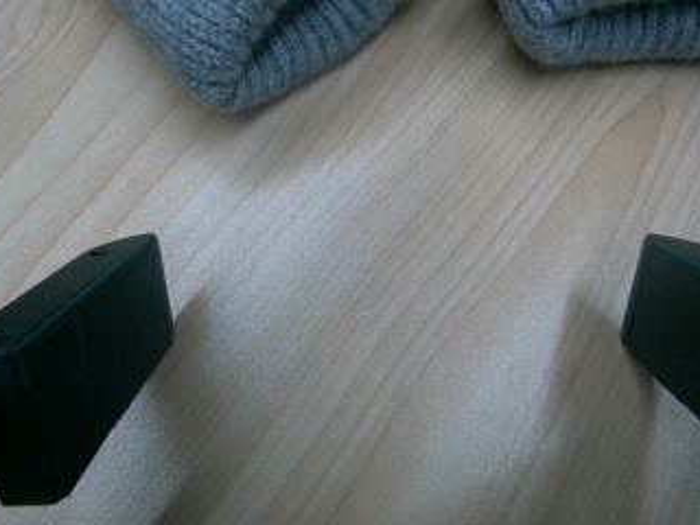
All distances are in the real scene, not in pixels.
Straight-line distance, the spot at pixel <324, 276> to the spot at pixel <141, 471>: 0.050 m.
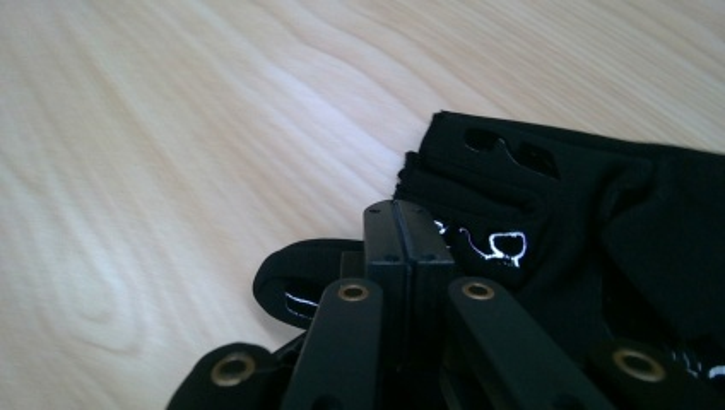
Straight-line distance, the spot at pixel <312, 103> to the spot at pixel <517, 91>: 0.078 m.
